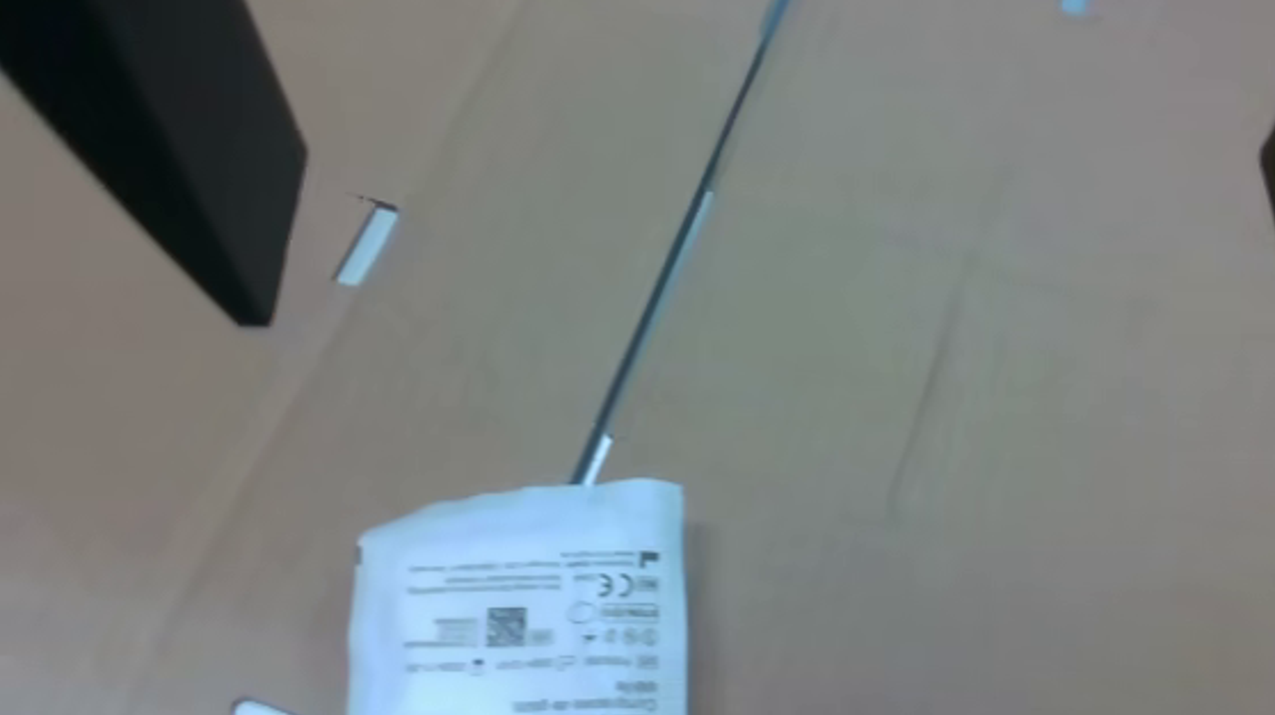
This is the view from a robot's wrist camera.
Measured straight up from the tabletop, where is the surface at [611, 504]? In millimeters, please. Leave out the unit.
29
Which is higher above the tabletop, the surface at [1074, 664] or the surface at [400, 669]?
surface at [400, 669]
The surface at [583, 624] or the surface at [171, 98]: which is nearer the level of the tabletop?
surface at [583, 624]
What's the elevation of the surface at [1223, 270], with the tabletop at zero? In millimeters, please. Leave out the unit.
0
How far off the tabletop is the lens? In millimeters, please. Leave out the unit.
309
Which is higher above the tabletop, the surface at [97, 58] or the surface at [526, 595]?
surface at [97, 58]
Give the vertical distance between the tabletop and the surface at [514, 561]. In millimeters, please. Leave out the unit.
29
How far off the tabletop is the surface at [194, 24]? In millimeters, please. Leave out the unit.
241
